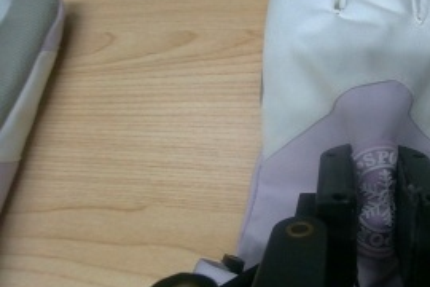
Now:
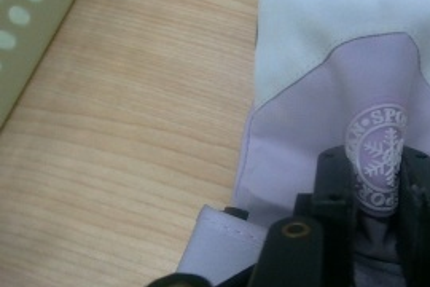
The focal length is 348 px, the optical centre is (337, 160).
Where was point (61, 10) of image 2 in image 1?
out of view
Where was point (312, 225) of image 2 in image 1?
on the gripper
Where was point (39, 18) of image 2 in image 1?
out of view
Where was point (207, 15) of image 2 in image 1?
out of view
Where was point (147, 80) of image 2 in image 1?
out of view
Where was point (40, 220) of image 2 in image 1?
out of view
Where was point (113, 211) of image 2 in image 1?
out of view
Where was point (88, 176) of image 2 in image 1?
out of view
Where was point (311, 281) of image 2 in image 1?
on the gripper
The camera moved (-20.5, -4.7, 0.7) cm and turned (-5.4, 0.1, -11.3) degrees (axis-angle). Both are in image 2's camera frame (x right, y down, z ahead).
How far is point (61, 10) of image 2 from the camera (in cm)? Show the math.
In image 1: out of view, so can't triangulate
Depth by eye ≈ 20.0 cm
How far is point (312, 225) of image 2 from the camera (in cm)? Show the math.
In image 1: it moves with the camera, so can't triangulate
Depth by eye ≈ 7.0 cm
